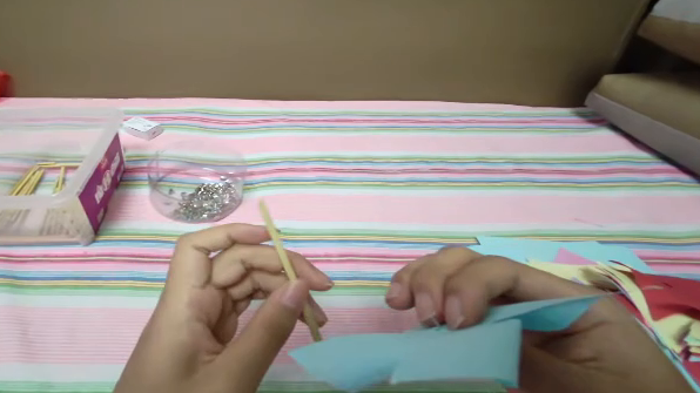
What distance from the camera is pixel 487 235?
1.650 ft

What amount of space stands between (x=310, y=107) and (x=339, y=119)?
6.0 centimetres

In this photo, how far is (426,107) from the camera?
2.384 feet

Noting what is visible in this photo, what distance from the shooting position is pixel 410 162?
0.59 metres

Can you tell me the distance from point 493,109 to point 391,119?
0.22 m

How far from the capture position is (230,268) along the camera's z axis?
0.20 metres

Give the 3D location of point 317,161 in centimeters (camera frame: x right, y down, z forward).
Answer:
(-4.5, -6.5, 54.8)

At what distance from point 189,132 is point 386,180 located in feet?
1.02

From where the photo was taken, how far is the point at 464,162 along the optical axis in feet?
2.00

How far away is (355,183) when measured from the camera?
0.53m

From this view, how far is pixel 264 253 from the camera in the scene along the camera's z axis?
20.4 centimetres

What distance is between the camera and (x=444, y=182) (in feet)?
1.84

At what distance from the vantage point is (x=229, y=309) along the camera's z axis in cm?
21.1

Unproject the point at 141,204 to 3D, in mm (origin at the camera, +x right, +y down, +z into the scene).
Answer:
(-251, 19, 429)

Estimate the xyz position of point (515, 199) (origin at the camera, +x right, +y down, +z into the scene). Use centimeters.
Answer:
(19.8, -0.2, 55.6)
